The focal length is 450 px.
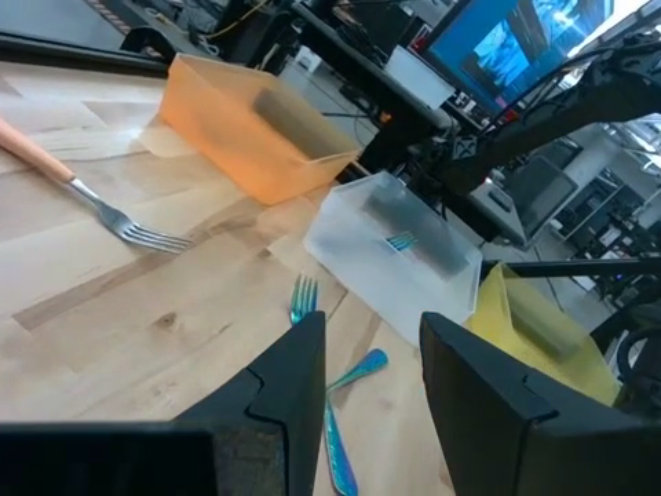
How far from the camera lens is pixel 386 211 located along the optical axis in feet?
2.20

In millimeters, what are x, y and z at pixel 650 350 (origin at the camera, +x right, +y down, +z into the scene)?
(243, 78, 332)

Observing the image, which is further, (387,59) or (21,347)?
(387,59)

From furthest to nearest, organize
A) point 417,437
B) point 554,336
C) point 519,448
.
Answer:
point 554,336
point 417,437
point 519,448

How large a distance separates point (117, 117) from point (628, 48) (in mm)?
522

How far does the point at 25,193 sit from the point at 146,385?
15.4cm

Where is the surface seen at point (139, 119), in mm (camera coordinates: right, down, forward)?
(-195, -132, 458)

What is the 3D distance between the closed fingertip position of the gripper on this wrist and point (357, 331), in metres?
0.30

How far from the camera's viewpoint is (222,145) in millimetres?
474

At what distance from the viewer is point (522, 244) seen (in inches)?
41.38

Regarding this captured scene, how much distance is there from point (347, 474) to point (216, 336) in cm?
11.9

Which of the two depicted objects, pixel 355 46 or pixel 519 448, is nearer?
pixel 519 448

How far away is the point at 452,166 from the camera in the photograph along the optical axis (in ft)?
2.12

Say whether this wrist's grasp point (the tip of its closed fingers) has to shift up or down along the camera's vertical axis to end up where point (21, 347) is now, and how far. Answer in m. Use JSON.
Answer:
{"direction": "down", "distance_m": 0.027}

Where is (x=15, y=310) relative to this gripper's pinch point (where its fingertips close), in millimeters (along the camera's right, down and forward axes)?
(-169, 11, 114)

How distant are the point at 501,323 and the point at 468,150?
0.27 m

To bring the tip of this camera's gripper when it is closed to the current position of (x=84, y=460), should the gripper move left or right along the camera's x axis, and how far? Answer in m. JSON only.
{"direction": "left", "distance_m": 0.031}

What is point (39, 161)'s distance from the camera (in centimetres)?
30.6

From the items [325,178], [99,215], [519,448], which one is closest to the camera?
[519,448]

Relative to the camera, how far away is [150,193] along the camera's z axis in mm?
371

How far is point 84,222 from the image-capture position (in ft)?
0.98

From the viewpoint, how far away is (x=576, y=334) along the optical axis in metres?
0.66

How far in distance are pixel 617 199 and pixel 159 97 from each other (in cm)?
431.4

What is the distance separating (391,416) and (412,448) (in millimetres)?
27

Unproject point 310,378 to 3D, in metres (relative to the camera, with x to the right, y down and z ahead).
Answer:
(-0.003, 0.022, 0.075)

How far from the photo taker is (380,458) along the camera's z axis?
30.1cm

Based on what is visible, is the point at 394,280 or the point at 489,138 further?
the point at 489,138
